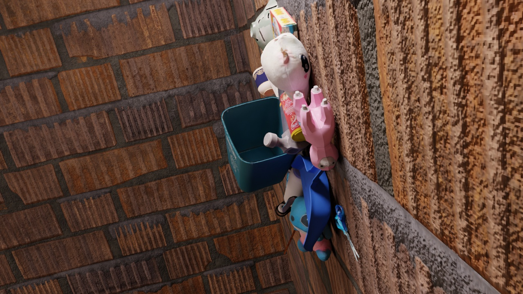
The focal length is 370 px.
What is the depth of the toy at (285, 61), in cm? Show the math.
Edge pixels: (290, 33), (290, 98)
Actual size across the view ≈ 14.7 cm
Size in pixels = 98 - 33 = 65 px
Depth = focal length × actual size / size in pixels = 370 × 14.7 / 65 = 83.7 cm
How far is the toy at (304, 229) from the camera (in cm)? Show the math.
Edge pixels: (301, 196), (321, 260)
Actual size across the view ≈ 19.4 cm
Size in pixels = √((321 - 301)² + (260 - 196)²) = 67 px
Depth = focal length × actual size / size in pixels = 370 × 19.4 / 67 = 107.1 cm
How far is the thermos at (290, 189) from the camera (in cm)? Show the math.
Edge pixels: (296, 169), (280, 216)
Actual size across the view ≈ 15.7 cm
Size in pixels = √((296 - 280)² + (216 - 169)²) = 50 px
Depth = focal length × actual size / size in pixels = 370 × 15.7 / 50 = 116.2 cm
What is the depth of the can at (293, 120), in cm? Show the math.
Edge pixels: (282, 93), (299, 141)
Actual size across the view ≈ 12.7 cm
Size in pixels = √((299 - 282)² + (141 - 93)²) = 51 px
Depth = focal length × actual size / size in pixels = 370 × 12.7 / 51 = 92.1 cm
